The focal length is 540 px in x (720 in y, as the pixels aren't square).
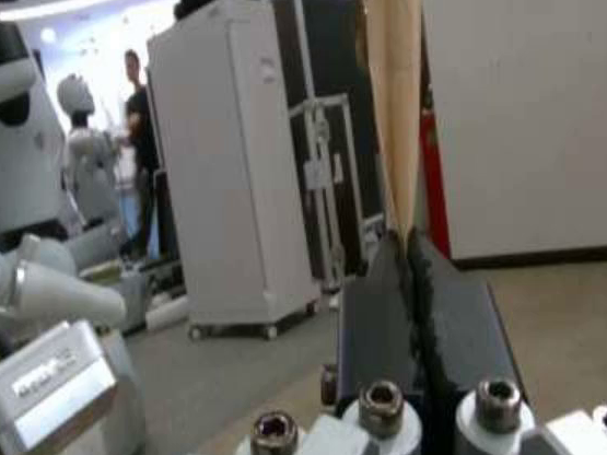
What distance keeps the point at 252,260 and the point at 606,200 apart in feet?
4.68

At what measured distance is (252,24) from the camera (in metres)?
2.22

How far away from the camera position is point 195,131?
2311mm

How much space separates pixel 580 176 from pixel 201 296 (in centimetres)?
165.9

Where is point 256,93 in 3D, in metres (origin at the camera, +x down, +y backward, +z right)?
(-0.407, -2.217, -0.183)

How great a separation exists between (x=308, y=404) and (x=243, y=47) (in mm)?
1173

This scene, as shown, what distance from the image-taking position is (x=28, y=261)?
1277 mm

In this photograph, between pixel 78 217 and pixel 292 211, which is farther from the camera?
pixel 78 217

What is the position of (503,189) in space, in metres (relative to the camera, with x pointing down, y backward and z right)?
(-0.125, -2.252, 0.876)

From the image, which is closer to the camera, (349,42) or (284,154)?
(284,154)

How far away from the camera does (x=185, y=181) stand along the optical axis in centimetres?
240.1

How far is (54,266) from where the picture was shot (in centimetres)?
134.0

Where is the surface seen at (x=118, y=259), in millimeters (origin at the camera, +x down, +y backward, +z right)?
(140, -3101, -1028)

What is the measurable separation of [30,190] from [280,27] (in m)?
2.27

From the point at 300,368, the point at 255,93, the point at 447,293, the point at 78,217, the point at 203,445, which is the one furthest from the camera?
the point at 78,217

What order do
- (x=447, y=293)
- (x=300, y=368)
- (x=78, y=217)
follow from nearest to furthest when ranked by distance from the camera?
(x=447, y=293) → (x=300, y=368) → (x=78, y=217)

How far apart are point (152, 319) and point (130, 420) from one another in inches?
57.96

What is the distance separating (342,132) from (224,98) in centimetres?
72.1

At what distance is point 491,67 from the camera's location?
2215 millimetres

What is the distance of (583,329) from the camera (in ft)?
4.78

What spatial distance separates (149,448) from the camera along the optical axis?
58.64 inches

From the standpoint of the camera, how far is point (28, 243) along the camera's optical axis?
1289mm

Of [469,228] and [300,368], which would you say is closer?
[300,368]
